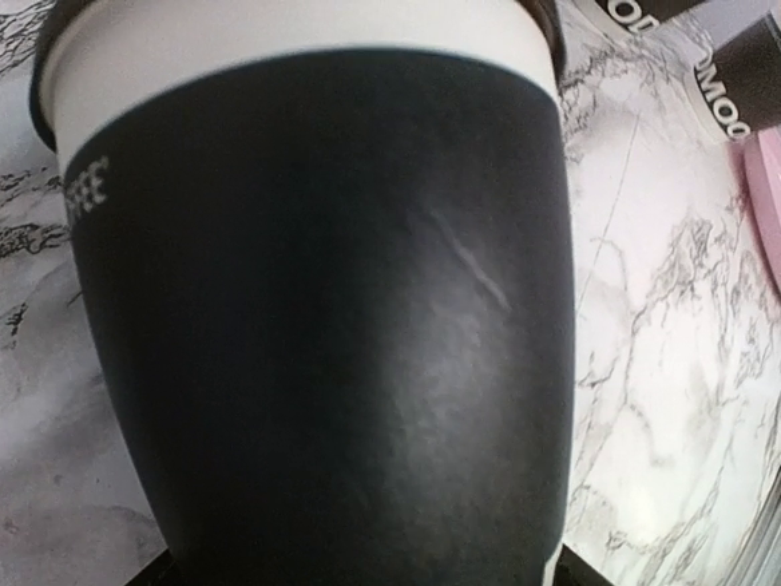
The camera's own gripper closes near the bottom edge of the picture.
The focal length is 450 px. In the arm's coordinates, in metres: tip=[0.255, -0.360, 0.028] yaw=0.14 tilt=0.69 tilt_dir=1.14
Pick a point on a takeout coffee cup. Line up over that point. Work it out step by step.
Takeout coffee cup: pixel (316, 187)
Spot straight below the gripper: (336, 541)
Error right in the image: about -0.028 m
Error up in the image: about 0.058 m
Image right, in the arm's axes = (cos(yaw), sin(yaw)) = (cos(0.14), sin(0.14)) = (0.990, 0.140)
Image up, in the arm's axes = (-sin(yaw), cos(yaw)) = (-0.140, 0.990)
Move = error right * image right + error up * image up = -0.028 * (0.990, 0.140) + 0.058 * (-0.140, 0.990) = (-0.036, 0.054) m
Goal = tip + move = (0.255, -0.360) + (-0.036, 0.054) = (0.219, -0.306) m
Length of the move = sqrt((-0.036)^2 + 0.054^2) = 0.065 m
Already lined up (within 0.02 m)? 0.065 >= 0.02, so no
